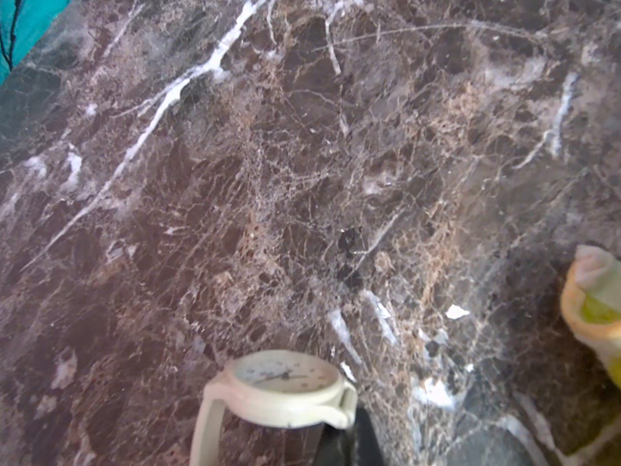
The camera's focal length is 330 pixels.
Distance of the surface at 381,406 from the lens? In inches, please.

Approximately 5.0in.

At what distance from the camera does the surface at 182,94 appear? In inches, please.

8.5in from the camera.

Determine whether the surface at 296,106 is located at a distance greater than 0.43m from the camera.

No.

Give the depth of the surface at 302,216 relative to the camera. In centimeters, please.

That's 16.6cm.

